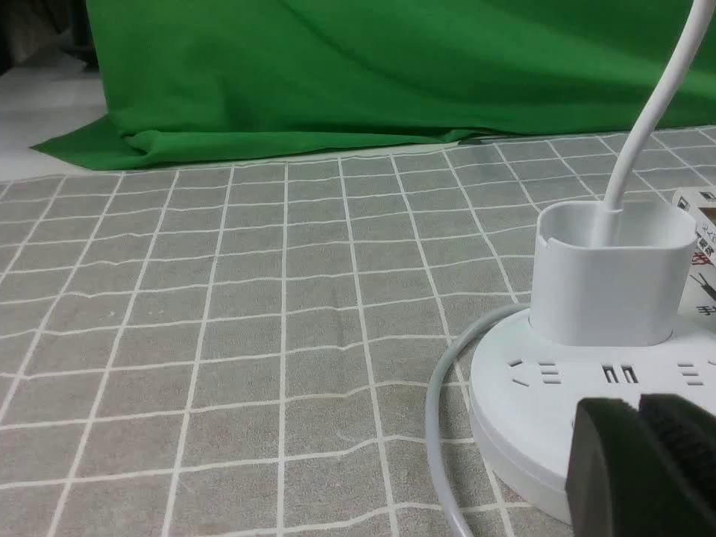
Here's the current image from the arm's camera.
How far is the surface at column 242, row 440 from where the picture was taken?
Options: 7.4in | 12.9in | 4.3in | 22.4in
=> 12.9in
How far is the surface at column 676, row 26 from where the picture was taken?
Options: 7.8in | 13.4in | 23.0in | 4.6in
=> 23.0in
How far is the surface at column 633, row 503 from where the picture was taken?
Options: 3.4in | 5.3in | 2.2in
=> 3.4in
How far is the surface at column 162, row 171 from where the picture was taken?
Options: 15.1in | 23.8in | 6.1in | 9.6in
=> 23.8in
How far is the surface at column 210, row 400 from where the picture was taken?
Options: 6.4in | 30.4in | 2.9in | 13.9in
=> 13.9in
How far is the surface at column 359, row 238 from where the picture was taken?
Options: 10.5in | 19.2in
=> 19.2in
